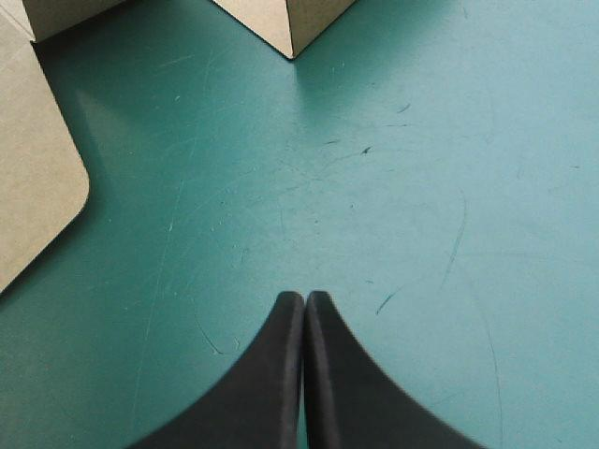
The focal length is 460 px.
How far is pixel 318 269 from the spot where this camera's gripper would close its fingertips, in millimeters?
94

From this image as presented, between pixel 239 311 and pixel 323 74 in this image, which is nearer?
pixel 239 311

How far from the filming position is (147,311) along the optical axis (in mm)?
215

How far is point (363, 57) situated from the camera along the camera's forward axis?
0.845 ft

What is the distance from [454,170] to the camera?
22.9 cm

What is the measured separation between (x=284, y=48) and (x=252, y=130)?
0.172 feet

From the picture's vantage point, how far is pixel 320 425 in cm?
6.9

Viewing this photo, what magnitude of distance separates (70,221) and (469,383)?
0.201 m

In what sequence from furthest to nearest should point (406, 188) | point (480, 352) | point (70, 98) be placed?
point (70, 98) → point (406, 188) → point (480, 352)

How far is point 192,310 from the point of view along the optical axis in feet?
0.702

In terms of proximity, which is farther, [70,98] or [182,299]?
[70,98]

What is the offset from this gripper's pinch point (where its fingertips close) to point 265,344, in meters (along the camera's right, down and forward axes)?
(-0.008, -0.004, -0.032)

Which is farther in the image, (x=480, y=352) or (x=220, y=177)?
(x=220, y=177)

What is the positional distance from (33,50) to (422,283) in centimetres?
25.3

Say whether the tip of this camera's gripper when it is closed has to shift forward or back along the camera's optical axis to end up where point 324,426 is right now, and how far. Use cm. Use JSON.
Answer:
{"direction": "back", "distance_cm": 5.7}

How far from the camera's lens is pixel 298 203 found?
0.229 m

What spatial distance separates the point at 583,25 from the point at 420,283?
171 mm

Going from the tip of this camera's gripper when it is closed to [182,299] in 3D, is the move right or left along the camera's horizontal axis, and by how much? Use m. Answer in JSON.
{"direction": "left", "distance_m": 0.056}

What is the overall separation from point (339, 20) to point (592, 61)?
0.137 metres

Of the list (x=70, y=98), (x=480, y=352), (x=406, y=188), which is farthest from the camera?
(x=70, y=98)

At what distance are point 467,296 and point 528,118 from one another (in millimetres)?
98

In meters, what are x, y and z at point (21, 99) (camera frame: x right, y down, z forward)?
(-0.155, -0.058, 0.260)

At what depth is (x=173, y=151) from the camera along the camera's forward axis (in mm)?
245

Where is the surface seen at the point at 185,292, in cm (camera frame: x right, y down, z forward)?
(-5.3, 4.2, 21.7)

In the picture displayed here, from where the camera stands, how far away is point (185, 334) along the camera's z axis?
21.0 centimetres

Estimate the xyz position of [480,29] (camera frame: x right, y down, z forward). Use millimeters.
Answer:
(101, -96, 258)

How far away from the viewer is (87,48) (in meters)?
0.274
